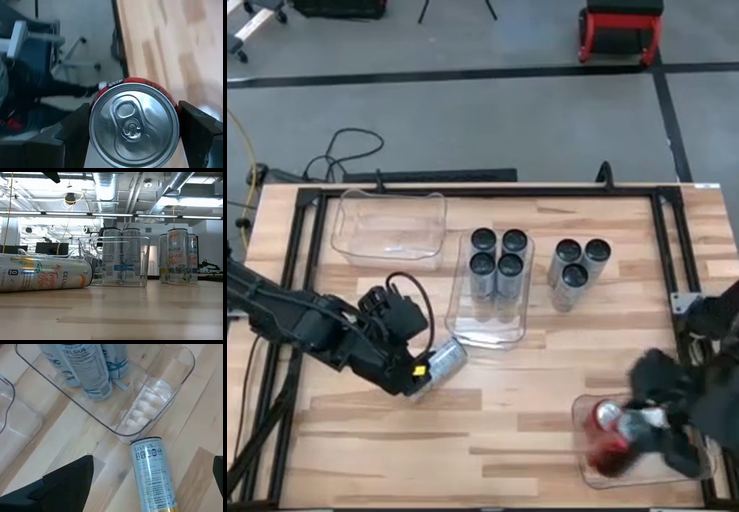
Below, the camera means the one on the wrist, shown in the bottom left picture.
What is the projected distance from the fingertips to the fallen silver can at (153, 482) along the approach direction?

0.144 m.

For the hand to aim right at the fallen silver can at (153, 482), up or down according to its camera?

Down.

